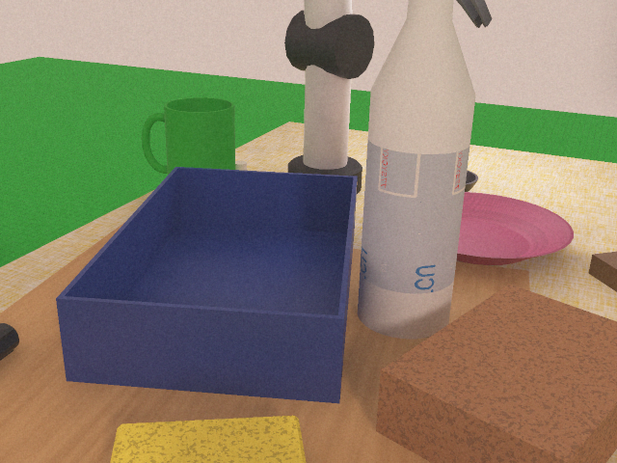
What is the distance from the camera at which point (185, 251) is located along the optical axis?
685 millimetres

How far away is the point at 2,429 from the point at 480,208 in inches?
21.41

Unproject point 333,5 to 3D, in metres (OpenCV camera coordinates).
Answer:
(0.027, -0.246, 0.763)

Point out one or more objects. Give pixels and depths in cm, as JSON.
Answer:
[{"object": "bin", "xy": [222, 265], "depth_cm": 65.7}, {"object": "plate", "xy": [508, 231], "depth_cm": 75.4}, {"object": "mug", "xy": [195, 134], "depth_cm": 78.1}]

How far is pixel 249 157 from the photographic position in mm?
997

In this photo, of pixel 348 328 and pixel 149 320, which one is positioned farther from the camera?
pixel 348 328

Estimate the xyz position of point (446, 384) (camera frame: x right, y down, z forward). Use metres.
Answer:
(0.081, 0.090, 0.413)

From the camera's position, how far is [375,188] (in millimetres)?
521

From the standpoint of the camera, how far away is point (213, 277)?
24.96 inches

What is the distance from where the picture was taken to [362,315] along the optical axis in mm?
570

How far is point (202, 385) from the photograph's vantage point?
47.6 cm

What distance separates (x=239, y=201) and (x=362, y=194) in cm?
18.9

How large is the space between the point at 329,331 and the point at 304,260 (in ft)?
0.739

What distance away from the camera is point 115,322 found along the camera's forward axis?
1.519ft

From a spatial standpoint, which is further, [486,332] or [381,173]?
[381,173]

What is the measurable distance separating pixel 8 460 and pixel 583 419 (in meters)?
0.331

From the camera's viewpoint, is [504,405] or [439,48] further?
[439,48]

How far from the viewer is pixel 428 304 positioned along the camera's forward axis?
54.1cm
